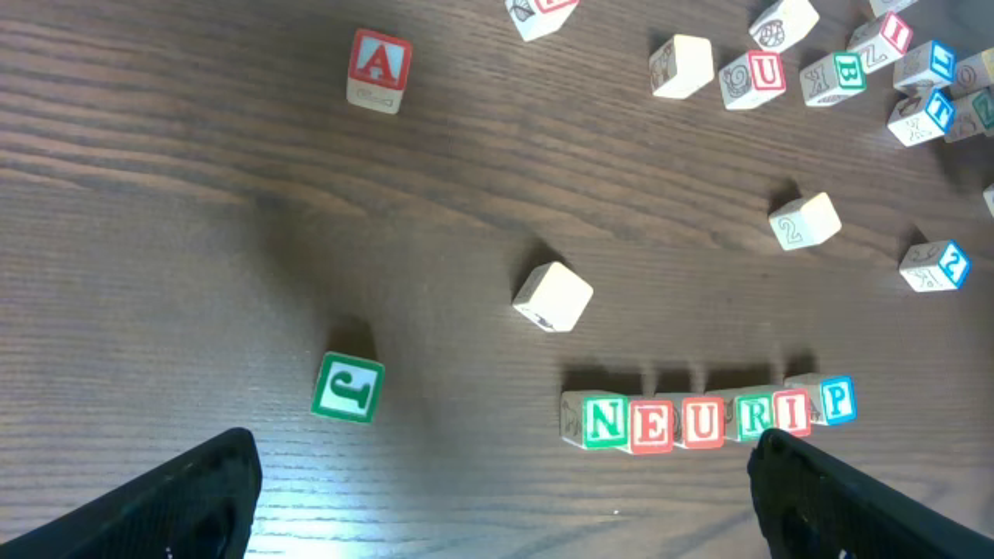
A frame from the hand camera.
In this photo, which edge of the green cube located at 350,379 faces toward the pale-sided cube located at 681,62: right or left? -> right
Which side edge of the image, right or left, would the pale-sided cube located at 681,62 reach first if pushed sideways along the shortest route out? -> right
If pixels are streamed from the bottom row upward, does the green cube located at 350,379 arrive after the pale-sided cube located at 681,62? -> no
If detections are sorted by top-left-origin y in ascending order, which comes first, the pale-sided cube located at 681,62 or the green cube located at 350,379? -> the pale-sided cube
